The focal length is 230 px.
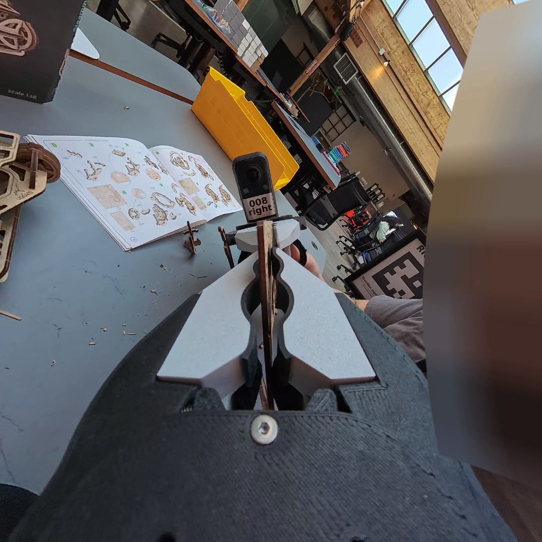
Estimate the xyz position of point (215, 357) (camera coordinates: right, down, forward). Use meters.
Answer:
(-0.017, 0.027, 0.070)

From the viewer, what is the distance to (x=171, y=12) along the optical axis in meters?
3.916

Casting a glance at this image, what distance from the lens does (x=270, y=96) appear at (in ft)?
13.773

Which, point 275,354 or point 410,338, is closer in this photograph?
point 275,354

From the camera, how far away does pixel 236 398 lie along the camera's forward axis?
0.213 m

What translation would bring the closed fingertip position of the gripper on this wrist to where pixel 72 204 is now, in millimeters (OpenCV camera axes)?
(-192, -50, 68)

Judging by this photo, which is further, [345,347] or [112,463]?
[345,347]

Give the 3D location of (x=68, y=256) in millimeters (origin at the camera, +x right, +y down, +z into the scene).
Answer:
(-174, -13, 195)

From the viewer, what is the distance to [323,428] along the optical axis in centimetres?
5.0

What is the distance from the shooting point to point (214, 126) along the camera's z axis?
1.880 ft

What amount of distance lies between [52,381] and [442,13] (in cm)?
481.5

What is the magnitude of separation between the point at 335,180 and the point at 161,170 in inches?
75.01

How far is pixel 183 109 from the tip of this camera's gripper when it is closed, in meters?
0.573

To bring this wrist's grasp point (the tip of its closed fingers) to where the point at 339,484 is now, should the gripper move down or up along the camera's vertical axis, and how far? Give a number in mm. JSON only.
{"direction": "down", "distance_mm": 54}

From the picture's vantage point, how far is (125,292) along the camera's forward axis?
0.705ft

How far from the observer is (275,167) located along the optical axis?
56.6 cm

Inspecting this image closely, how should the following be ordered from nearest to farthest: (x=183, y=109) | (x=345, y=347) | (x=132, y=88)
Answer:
(x=345, y=347) → (x=132, y=88) → (x=183, y=109)

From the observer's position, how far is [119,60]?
1.424 feet

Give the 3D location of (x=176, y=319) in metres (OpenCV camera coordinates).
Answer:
(-0.035, 0.018, 0.084)

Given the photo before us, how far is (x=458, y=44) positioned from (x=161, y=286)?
15.338 feet

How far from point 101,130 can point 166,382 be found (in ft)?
1.237

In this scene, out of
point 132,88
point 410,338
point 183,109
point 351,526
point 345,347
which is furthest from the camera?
point 183,109

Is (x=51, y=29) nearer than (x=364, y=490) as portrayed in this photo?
No

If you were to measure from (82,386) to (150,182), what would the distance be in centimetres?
24.4

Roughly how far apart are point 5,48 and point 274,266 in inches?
12.23

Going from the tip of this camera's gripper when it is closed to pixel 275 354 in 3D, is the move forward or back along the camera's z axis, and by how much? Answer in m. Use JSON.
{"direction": "forward", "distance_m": 0.141}

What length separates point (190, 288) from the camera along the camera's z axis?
0.278 m
